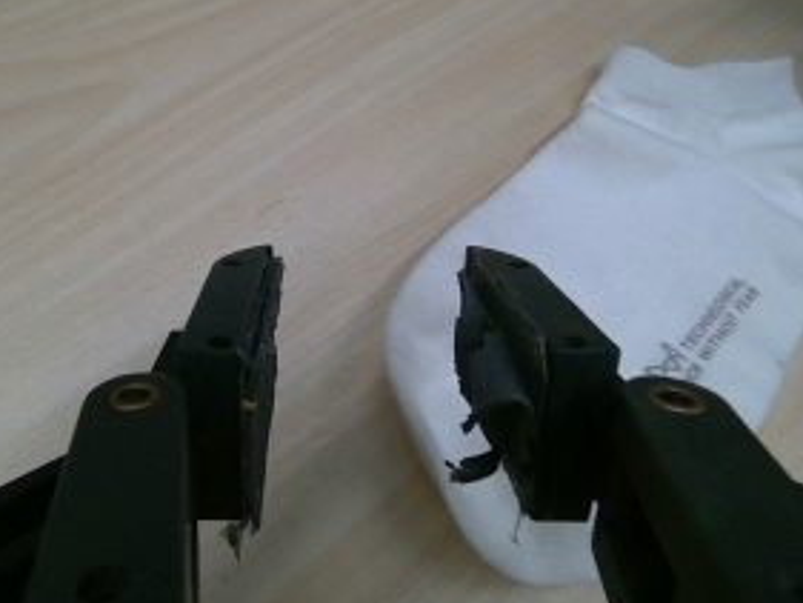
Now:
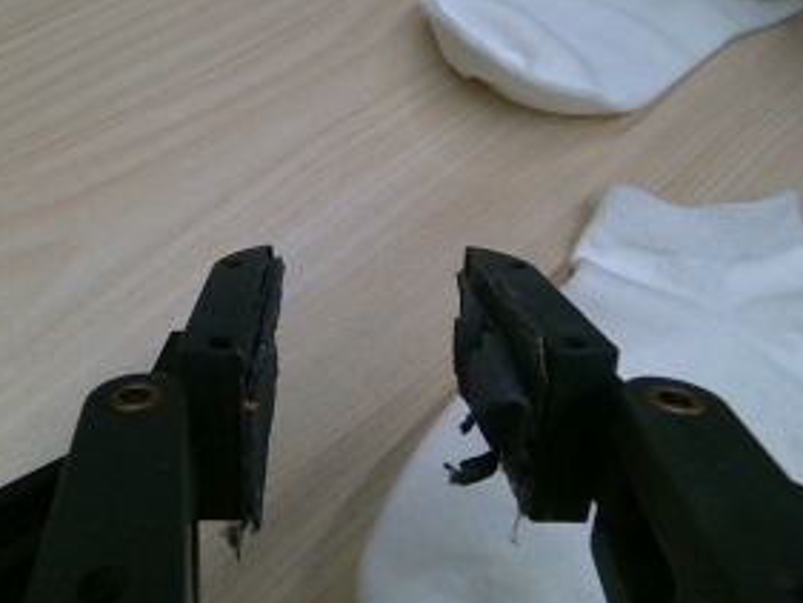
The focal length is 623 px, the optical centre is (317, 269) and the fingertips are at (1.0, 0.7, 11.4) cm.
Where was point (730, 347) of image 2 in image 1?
[723, 183]
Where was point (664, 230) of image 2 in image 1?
[666, 86]
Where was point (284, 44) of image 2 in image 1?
out of view
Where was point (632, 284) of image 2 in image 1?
[635, 126]
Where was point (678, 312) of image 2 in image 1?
[677, 152]
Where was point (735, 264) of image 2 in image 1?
[732, 119]
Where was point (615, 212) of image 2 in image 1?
[621, 71]
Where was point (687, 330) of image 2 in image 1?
[684, 167]
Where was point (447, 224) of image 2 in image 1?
[463, 83]
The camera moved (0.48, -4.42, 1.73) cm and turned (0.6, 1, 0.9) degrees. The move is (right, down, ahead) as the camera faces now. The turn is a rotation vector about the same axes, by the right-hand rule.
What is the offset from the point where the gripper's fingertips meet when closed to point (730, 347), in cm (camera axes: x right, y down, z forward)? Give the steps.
Match in image 1: (723, 183)
Lens distortion: small
Corrected for the turn = (723, 183) rotated by (-0.6, -1, -0.9) degrees = (706, 184)
Parallax in y = 184 - 347 = -163 px
Pixels from centre = 184 - 269 = -85 px
Depth = (focal length * move down - pixels from centre * move ahead) / parallax = (623 * (-4.42) - (-85) * 1.73) / (-163) = (-2753.66 - (-147.05)) / (-163) = -2606.61 / (-163) = 16.0 cm
Right of the camera = (x - centre x) * depth / focal length = (730 - 317) * 16.0 / 623 = 10.6 cm
Down from the camera = (y - centre y) * depth / focal length = (347 - 269) * 16.0 / 623 = 2.0 cm
From the fingertips = (right, down, depth) - fingertips = (10.6, 2.0, 16.0) - (1.0, 0.7, 11.4) = (9.6, 1.3, 4.6) cm
Would closing now pinch that exact spot? no
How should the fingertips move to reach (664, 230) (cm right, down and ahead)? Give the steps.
Match in image 1: (666, 86)
Lens distortion: small
Corrected for the turn = (666, 86) rotated by (-0.6, -1, -0.9) degrees = (648, 89)
Parallax in y = 89 - 230 = -141 px
Pixels from centre = 89 - 269 = -180 px
Depth = (focal length * move down - pixels from centre * move ahead) / parallax = (623 * (-4.42) - (-180) * 1.73) / (-141) = (-2753.66 - (-311.4)) / (-141) = -2442.26 / (-141) = 17.3 cm
Right of the camera = (x - centre x) * depth / focal length = (664 - 317) * 17.3 / 623 = 9.6 cm
Down from the camera = (y - centre y) * depth / focal length = (230 - 269) * 17.3 / 623 = -1.1 cm
From the fingertips = (right, down, depth) - fingertips = (9.6, -1.1, 17.3) - (1.0, 0.7, 11.4) = (8.6, -1.8, 5.9) cm
Would closing now pinch that exact spot? no
